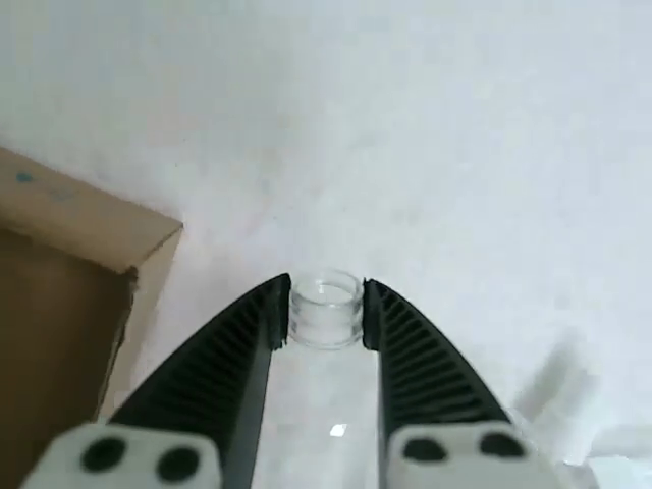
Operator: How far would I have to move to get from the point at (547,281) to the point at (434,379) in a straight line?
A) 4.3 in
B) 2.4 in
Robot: A
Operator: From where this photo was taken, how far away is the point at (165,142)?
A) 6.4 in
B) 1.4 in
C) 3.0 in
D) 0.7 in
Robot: A
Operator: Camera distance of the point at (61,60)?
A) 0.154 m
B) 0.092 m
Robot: A
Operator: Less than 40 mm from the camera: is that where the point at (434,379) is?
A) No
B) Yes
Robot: A
